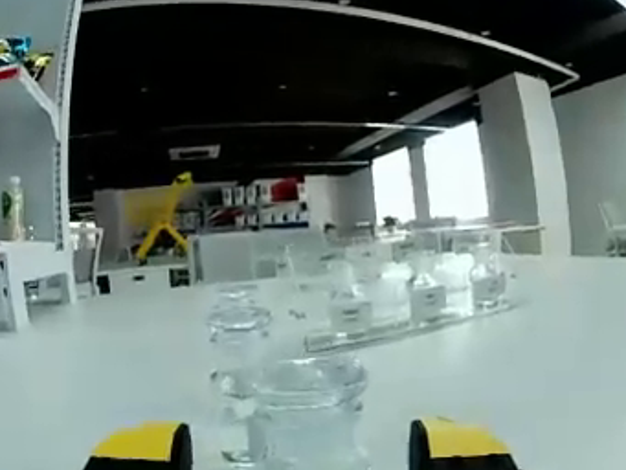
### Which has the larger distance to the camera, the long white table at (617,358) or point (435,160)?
point (435,160)

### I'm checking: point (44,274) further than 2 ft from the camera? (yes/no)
yes

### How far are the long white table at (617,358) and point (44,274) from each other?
3.3 ft

